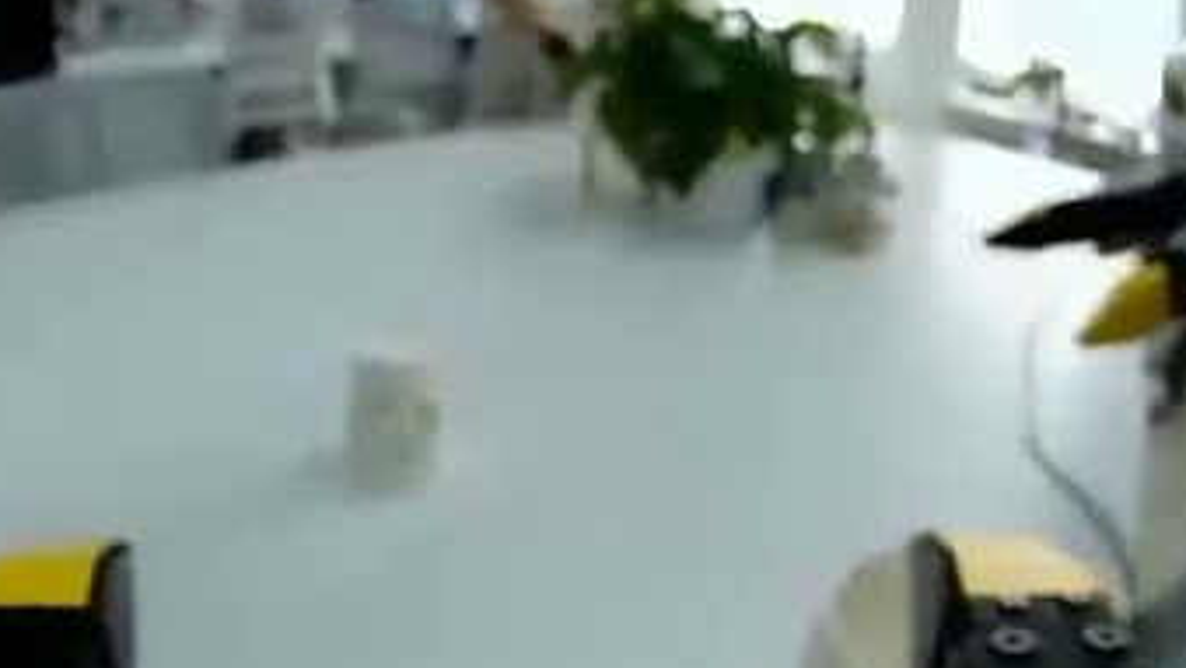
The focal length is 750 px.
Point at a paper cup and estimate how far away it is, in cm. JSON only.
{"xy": [397, 414], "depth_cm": 40.7}
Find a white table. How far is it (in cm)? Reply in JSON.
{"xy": [638, 386], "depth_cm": 55.3}
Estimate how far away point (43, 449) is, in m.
0.417
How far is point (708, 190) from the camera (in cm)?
90.7
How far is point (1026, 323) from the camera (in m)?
0.655
